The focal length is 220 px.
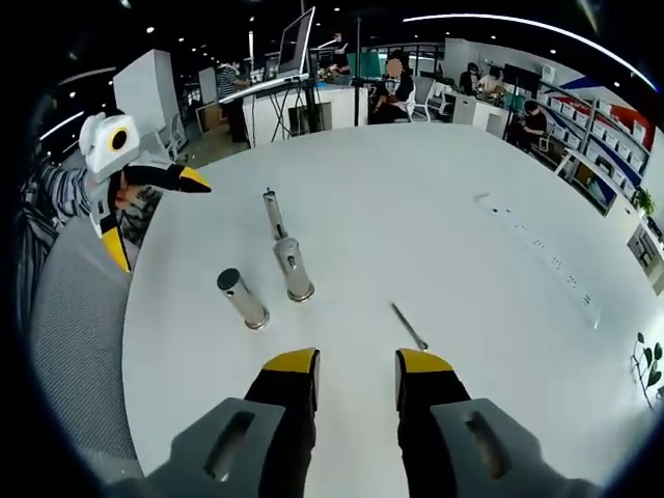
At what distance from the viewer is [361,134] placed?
1.742 feet

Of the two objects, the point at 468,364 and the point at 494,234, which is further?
the point at 494,234

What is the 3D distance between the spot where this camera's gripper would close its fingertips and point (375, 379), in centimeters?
4.9

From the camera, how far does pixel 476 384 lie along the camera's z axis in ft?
0.45

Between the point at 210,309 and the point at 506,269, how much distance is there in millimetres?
345

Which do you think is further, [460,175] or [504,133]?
[504,133]

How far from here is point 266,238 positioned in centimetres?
26.0

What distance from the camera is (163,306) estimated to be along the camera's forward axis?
18.7 cm

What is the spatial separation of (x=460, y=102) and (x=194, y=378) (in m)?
3.68

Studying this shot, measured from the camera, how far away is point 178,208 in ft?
1.07

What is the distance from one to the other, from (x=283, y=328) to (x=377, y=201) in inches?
8.41

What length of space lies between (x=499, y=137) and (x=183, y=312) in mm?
4140

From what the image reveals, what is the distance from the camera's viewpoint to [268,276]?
22.0 cm

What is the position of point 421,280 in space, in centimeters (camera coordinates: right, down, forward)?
(7.7, 2.9, 21.3)

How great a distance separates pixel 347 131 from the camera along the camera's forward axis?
1.808 ft

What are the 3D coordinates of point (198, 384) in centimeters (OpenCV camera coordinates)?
(-13.3, 11.9, 13.6)

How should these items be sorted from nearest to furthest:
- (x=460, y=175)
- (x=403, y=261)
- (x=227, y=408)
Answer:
(x=227, y=408)
(x=403, y=261)
(x=460, y=175)

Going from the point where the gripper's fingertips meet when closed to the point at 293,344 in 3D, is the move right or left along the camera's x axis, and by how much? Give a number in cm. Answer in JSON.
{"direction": "left", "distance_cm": 4.9}

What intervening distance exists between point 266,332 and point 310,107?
0.82 meters

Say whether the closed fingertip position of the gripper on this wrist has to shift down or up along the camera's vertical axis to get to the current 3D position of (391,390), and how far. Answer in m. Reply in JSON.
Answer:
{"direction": "down", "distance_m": 0.046}

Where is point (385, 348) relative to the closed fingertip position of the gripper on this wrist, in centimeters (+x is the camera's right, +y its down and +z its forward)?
(2.9, 1.8, 4.2)

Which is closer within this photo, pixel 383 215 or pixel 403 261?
pixel 403 261

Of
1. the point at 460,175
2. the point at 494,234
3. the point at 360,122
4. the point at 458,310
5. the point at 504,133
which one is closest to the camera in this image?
the point at 458,310

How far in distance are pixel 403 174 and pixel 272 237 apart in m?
0.25

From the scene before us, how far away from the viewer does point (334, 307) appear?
195mm

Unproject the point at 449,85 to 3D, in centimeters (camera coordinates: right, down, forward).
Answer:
(196.0, -316.2, 286.7)

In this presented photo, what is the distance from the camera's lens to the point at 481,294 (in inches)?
7.77
